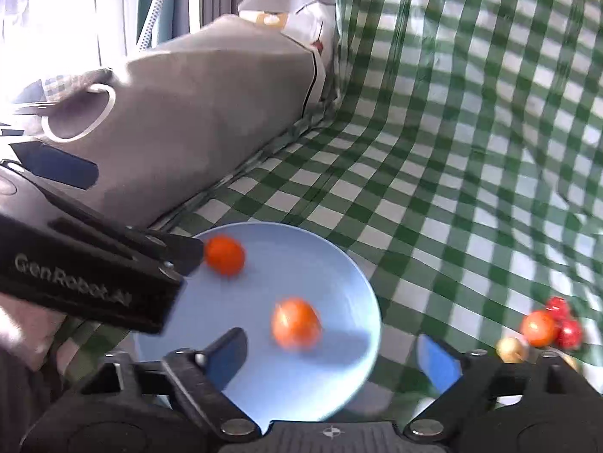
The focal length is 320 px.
Which side, right or left, should the arm veer to avoid clipping the green checked cloth at (492, 164)?
left
Suppose the image is mirrored across its vertical midline. Is the green checked cloth at (492, 164) then left or right of centre?
left
